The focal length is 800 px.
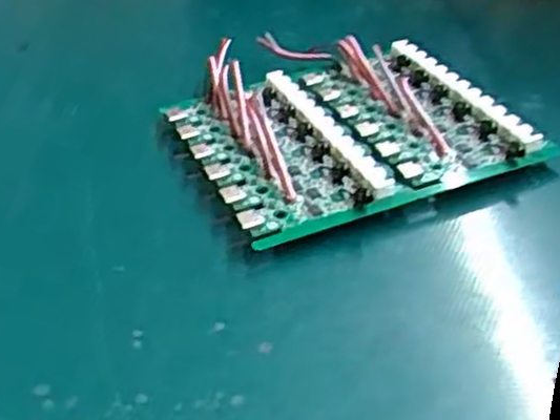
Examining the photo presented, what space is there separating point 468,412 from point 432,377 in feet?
0.048

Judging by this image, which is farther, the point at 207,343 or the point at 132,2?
the point at 132,2

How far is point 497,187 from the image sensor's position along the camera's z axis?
291 millimetres

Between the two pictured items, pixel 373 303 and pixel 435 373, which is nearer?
pixel 435 373

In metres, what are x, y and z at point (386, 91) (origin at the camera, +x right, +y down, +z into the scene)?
(0.043, -0.049, 0.331)

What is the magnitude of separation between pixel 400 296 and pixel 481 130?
86 millimetres

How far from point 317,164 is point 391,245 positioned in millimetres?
43

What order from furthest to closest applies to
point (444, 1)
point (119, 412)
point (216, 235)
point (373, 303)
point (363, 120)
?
point (444, 1), point (363, 120), point (216, 235), point (373, 303), point (119, 412)

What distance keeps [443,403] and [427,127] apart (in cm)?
12.7

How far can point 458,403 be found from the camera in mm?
222

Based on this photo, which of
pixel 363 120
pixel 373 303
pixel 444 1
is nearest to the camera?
pixel 373 303

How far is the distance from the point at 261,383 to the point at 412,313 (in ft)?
0.173

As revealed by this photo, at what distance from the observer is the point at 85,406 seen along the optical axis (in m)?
0.224

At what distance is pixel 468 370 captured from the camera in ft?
0.751

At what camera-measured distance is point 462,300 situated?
0.813 ft

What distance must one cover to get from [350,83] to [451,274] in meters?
0.117

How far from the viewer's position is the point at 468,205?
0.287m

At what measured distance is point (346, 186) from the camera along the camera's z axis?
28.5cm

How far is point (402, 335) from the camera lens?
0.242m

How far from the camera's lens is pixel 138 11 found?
1.592 feet

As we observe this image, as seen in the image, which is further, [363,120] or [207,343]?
[363,120]

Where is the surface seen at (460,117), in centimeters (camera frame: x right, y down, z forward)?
(7.1, -3.6, 31.6)

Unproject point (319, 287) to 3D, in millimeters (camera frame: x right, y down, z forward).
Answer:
(13, 25, 260)
